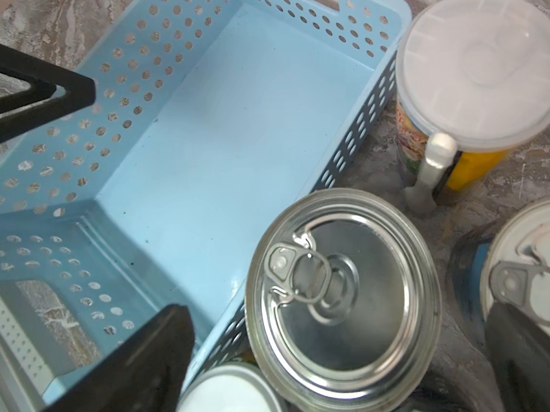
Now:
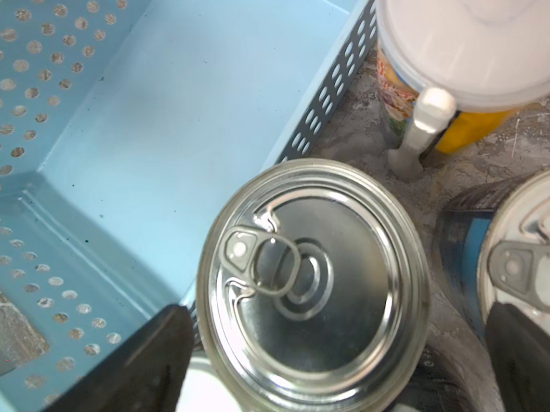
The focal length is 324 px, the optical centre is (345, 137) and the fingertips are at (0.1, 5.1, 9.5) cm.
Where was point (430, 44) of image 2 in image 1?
[437, 100]
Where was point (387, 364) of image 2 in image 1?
[404, 366]
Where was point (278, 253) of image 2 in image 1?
[312, 266]
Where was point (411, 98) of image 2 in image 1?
[423, 141]
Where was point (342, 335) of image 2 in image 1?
[365, 340]
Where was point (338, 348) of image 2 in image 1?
[362, 350]
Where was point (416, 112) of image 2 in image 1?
[427, 152]
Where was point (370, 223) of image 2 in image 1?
[389, 242]
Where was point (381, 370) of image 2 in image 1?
[398, 371]
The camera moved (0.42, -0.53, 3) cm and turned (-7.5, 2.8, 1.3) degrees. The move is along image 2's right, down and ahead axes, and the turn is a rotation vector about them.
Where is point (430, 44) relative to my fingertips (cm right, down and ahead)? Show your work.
Match in image 1: (437, 100)
Lens distortion: small, but non-square pixels can throw off triangulation
Depth by eye ≈ 9.5 cm
Right of the camera ≈ 2.5 cm
Down from the camera ≈ -2.5 cm
Offset = (right, down, depth) − fingertips = (2.5, -2.5, 9.5) − (0.1, 5.1, 9.5) = (2.4, -7.6, 0.0) cm
Between the fingers? no
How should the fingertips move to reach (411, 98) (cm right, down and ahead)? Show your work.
Match in image 1: (423, 141)
Lens distortion: small
Without the rotation = (423, 141) rotated by (7.5, -2.8, -1.3) degrees = (407, 97)
Parallax in x = 407 − 411 = -4 px, too small to triangulate
Depth by eye ≈ 12.4 cm
Right of the camera = (x − centre x) × depth / focal length = (411 − 345) × 12.4 / 324 = 2.5 cm
Down from the camera = (y − centre y) × depth / focal length = (98 − 137) × 12.4 / 324 = -1.5 cm
Offset = (right, down, depth) − fingertips = (2.5, -1.5, 12.4) − (0.1, 5.1, 9.5) = (2.4, -6.6, 2.9) cm
Between the fingers? no
